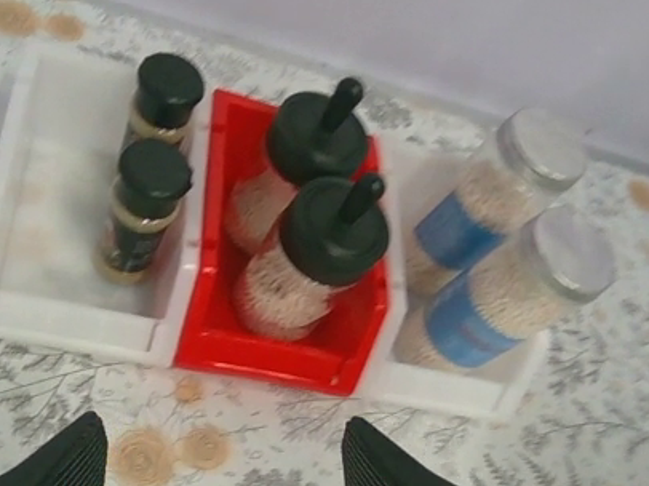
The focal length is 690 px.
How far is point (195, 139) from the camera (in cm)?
43.0
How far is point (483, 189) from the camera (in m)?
0.439
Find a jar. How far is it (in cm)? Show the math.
Location: (545, 272)
Edges: (475, 264), (530, 336)
Apparent size = sqrt((530 - 475)**2 + (336 - 264)**2) = 91 px
True size ~ 5.4 cm
Distance from the camera = focal length * true size / apparent size = 690 * 5.4 / 91 = 40.9 cm
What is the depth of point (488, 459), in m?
0.497
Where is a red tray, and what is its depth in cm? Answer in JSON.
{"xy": [315, 363], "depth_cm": 43.4}
